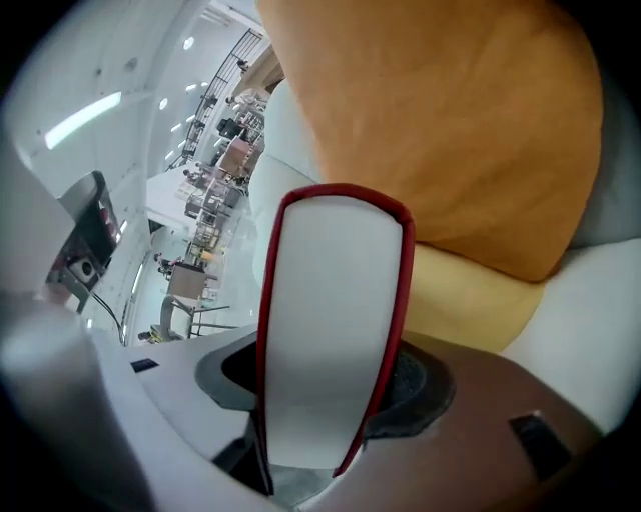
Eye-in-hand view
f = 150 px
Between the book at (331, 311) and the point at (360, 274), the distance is 0.02 m.
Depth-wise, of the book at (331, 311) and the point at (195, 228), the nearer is the book at (331, 311).
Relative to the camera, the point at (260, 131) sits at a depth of 3.33 m.
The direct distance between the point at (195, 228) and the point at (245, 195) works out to 2.44 m.
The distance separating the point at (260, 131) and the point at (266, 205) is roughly 4.58 m.
